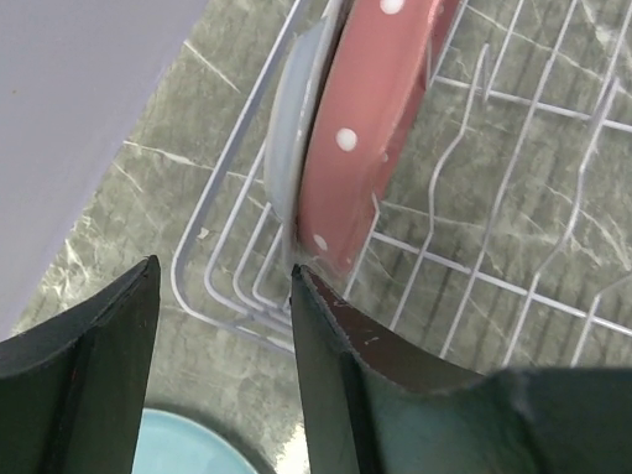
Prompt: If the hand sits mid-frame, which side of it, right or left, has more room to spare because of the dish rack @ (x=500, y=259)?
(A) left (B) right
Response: A

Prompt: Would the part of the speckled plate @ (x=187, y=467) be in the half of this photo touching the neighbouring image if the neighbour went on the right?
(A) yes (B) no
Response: B

